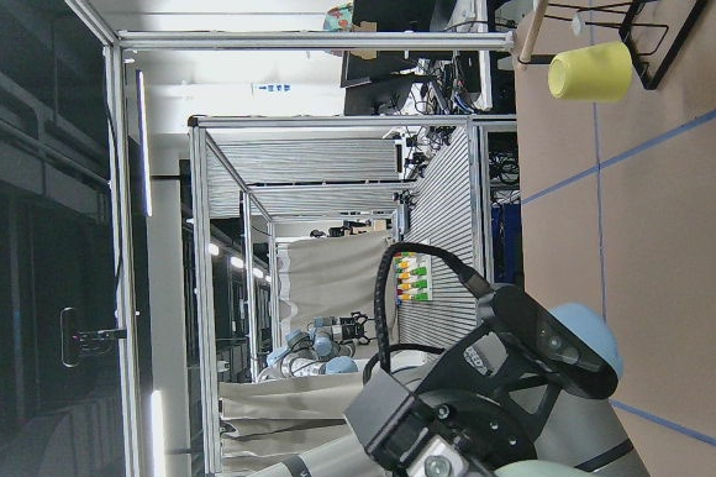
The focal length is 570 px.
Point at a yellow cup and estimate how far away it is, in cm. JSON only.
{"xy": [594, 73], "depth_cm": 71.7}
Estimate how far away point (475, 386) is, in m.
0.36
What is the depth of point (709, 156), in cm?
69.2
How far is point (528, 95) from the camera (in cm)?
128.9
